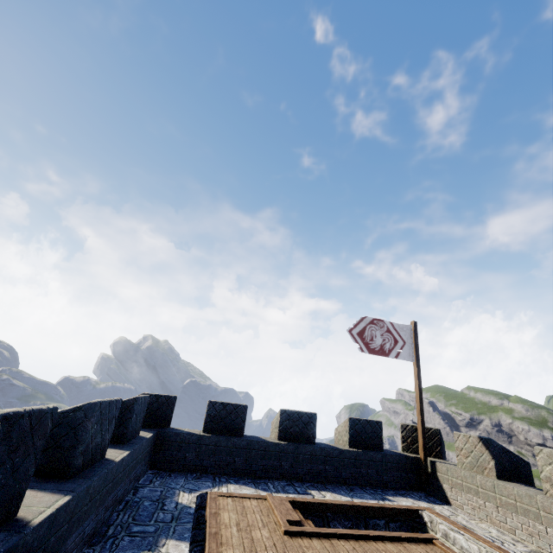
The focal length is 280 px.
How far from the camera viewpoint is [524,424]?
2921 inches

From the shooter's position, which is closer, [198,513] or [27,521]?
[27,521]

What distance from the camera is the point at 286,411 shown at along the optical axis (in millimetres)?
9656

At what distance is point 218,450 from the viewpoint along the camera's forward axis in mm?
8578

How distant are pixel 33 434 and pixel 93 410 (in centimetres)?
152

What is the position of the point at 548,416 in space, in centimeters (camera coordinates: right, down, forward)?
(7439, 3820, 7569)

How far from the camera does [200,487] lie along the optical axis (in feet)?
23.5

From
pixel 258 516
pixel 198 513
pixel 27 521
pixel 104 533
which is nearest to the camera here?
pixel 27 521

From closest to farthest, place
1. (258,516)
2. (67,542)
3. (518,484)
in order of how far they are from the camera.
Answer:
(67,542) < (258,516) < (518,484)

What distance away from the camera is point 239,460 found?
8609mm

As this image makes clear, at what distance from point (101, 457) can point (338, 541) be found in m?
4.65

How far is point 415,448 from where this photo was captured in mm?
10180

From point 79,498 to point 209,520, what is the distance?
2.96m

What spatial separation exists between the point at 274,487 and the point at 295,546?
10.6ft

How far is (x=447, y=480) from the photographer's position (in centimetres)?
857

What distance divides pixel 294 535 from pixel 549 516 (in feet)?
18.5

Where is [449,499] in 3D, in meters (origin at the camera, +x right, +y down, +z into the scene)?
(5.25, 6.77, 8.38)

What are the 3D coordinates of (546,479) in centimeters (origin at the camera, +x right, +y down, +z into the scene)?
(623, 470, 638)

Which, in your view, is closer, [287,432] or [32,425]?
[32,425]

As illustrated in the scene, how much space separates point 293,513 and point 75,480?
459 cm

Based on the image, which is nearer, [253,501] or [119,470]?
[119,470]

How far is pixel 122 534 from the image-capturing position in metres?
4.58

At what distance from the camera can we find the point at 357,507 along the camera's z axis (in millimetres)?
7250
